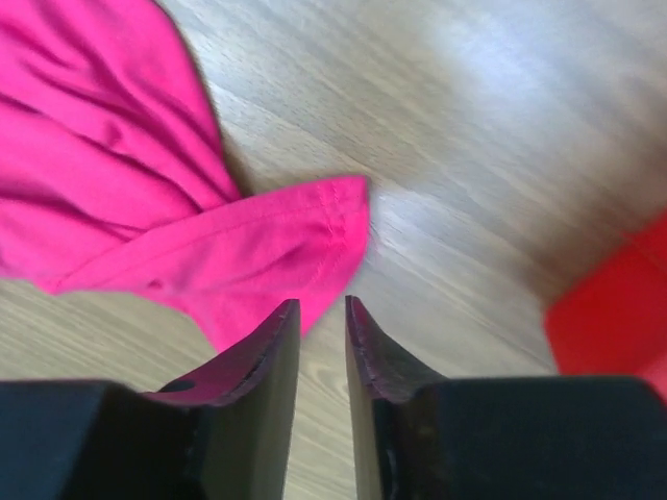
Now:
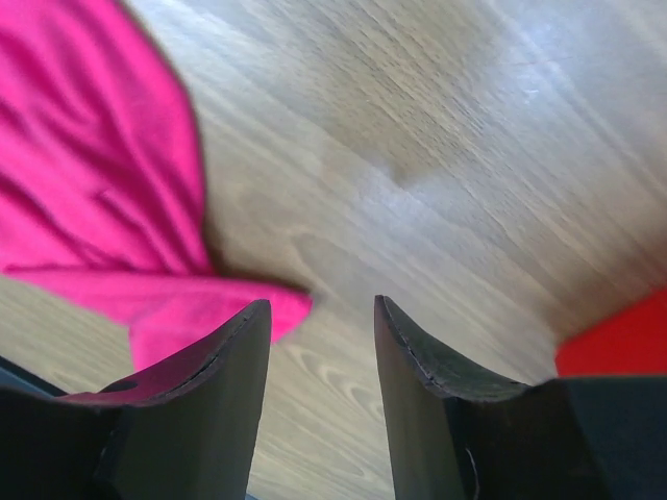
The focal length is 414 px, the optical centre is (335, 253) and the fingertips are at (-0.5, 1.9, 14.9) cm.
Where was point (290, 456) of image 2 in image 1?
[296, 471]
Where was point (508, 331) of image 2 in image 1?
[490, 302]
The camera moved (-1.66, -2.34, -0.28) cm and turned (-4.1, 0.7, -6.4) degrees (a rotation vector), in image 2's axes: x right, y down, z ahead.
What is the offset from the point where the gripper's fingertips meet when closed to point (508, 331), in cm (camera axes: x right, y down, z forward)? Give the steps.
Match in image 1: (490, 302)
Lens distortion: small
Without the rotation = (490, 302) rotated by (4.1, -0.7, 6.4) degrees = (478, 289)
Shift in y = 289 - 331 = -42 px
Pixels from centre = 289 - 253 = 36 px
Depth = (focal length * move down - pixels from centre * move ahead) / shift = (414 * (-2.34) - 36 * (-0.28)) / (-42) = (-968.76 - (-10.08)) / (-42) = -958.68 / (-42) = 22.8 cm
Right of the camera = (x - centre x) * depth / focal length = (508 - 335) * 22.8 / 414 = 9.5 cm
Down from the camera = (y - centre y) * depth / focal length = (331 - 253) * 22.8 / 414 = 4.3 cm
From the fingertips = (right, down, depth) - fingertips = (9.5, 4.3, 22.8) - (-0.5, 1.9, 14.9) = (10.0, 2.4, 7.9) cm
Is that point where the fingertips would close? no
